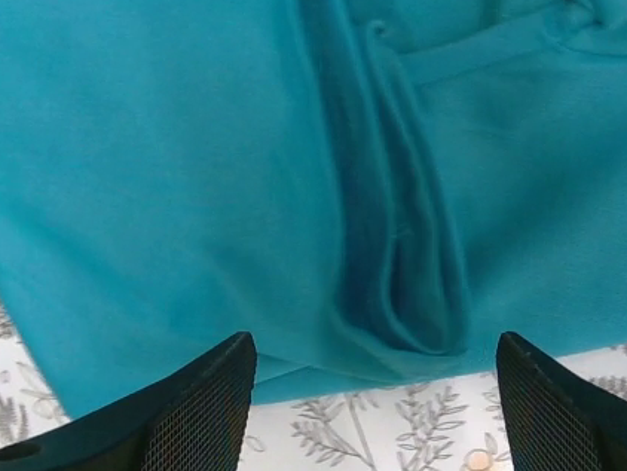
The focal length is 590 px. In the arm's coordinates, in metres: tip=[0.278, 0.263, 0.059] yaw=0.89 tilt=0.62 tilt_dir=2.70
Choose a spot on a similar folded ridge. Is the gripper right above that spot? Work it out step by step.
Similar folded ridge: at (401, 263)
Spot straight below the gripper: (392, 305)
Offset right in the picture ≈ 0.003 m
Offset up in the picture ≈ 0.013 m
Picture right, in the arm's axes = (cos(yaw), sin(yaw)) = (cos(0.89), sin(0.89)) = (0.629, 0.777)
Picture up, in the arm's axes = (-sin(yaw), cos(yaw)) = (-0.777, 0.629)
Move = offset right · picture right + offset up · picture up = 0.003 · (0.629, 0.777) + 0.013 · (-0.777, 0.629) = (-0.008, 0.011) m
New position = tip + move = (0.278, 0.263) + (-0.008, 0.011) = (0.270, 0.274) m
Length of the move = √((-0.008)² + 0.011²) = 0.014 m
Lined up (within 0.02 m)? 0.014 < 0.02, so yes
